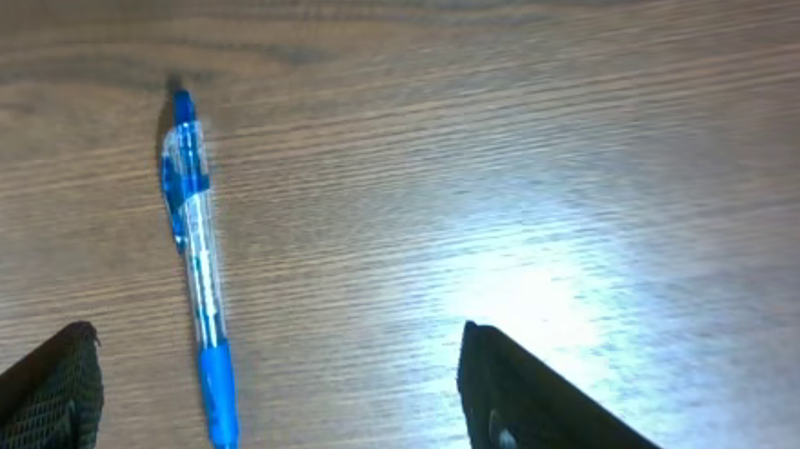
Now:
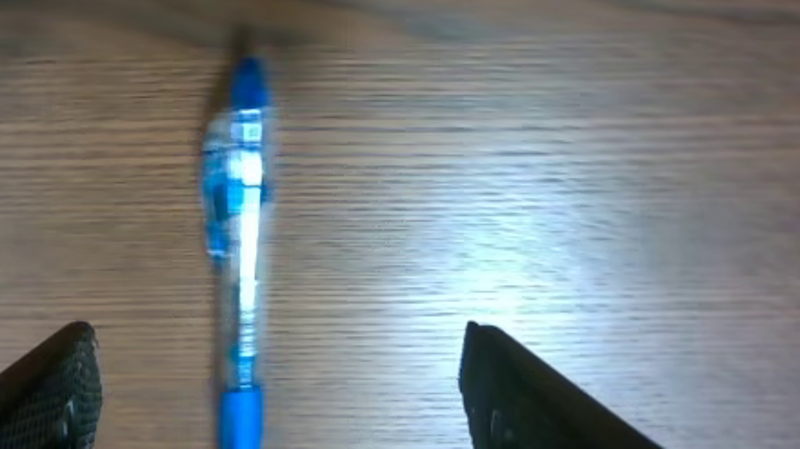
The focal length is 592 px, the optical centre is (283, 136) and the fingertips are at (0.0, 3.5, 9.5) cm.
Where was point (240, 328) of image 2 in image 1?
[203, 291]
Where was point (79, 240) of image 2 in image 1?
[80, 244]
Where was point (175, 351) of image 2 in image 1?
[162, 327]
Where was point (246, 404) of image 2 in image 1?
[218, 359]
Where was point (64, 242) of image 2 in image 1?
[69, 247]
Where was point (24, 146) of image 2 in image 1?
[37, 176]
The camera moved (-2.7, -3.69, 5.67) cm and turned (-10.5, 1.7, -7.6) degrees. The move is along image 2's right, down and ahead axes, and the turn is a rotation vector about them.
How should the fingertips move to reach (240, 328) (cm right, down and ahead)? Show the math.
Same point in image 1: (203, 291)
Lens distortion: small
Without the rotation = (203, 291) rotated by (10.5, -1.7, 7.6) degrees = (175, 167)
Parallax in y = 167 − 328 = -161 px
Pixels from centre = 167 − 136 = 31 px
Depth = (focal length × move down − pixels from centre × move ahead) ÷ parallax = (592 × (-3.69) − 31 × 5.67) ÷ (-161) = (-2184.48 − 175.77) ÷ (-161) = -2360.25 ÷ (-161) = 14.7 cm
Right of the camera = (x − centre x) × depth ÷ focal length = (240 − 283) × 14.7 ÷ 592 = -1.1 cm
Down from the camera = (y − centre y) × depth ÷ focal length = (328 − 136) × 14.7 ÷ 592 = 4.8 cm
Offset = (right, down, depth) − fingertips = (-1.1, 4.8, 14.7) − (0.0, 3.5, 9.5) = (-1.1, 1.3, 5.2) cm
Between the fingers? no
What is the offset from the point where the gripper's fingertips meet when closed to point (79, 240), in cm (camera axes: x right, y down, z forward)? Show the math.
Same point in image 1: (80, 244)
Lens distortion: small
Without the rotation = (80, 244) rotated by (10.5, -1.7, 7.6) degrees = (57, 106)
Parallax in y = 106 − 240 = -134 px
Pixels from centre = 106 − 136 = -30 px
Depth = (focal length × move down − pixels from centre × move ahead) ÷ parallax = (592 × (-3.69) − (-30) × 5.67) ÷ (-134) = (-2184.48 − (-170.1)) ÷ (-134) = -2014.38 ÷ (-134) = 15.0 cm
Right of the camera = (x − centre x) × depth ÷ focal length = (79 − 283) × 15.0 ÷ 592 = -5.2 cm
Down from the camera = (y − centre y) × depth ÷ focal length = (240 − 136) × 15.0 ÷ 592 = 2.6 cm
Offset = (right, down, depth) − fingertips = (-5.2, 2.6, 15.0) − (0.0, 3.5, 9.5) = (-5.2, -0.9, 5.5) cm
Between the fingers? no
